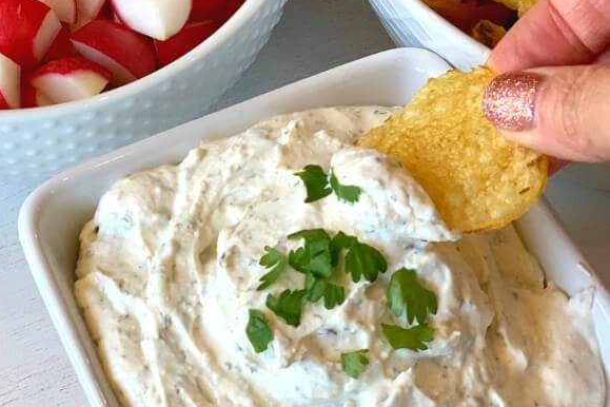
Input: How wide is the potato chip located at (x=460, y=153) where the fingers would close on it? Roughly is fine.
Output: around 4 cm
Input: Can you tell how far the potato chip located at (x=460, y=153) is from the camera? Roughly is fine.
Output: around 45 cm
Input: From where this photo was taken, how far away is the parsley leaf garnish located at (x=326, y=185)? Roughly is fine.
Output: around 44 cm
Input: dist the parsley leaf garnish located at (x=326, y=185) to the chopped radish located at (x=116, y=50)? Roughly is fine.
Output: around 9 cm
